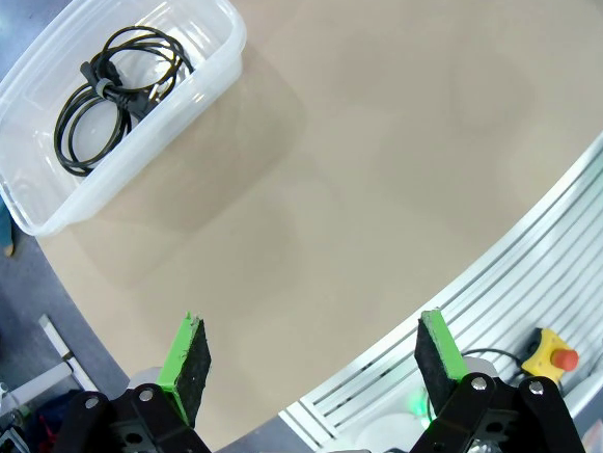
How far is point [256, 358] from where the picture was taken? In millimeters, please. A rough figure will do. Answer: 446
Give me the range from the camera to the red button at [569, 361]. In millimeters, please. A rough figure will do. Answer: 472
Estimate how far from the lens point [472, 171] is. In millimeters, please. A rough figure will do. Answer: 432
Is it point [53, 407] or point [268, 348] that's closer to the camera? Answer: point [268, 348]
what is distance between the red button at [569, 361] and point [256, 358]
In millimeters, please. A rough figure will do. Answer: 491
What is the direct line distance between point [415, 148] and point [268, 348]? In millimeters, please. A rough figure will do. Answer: 303
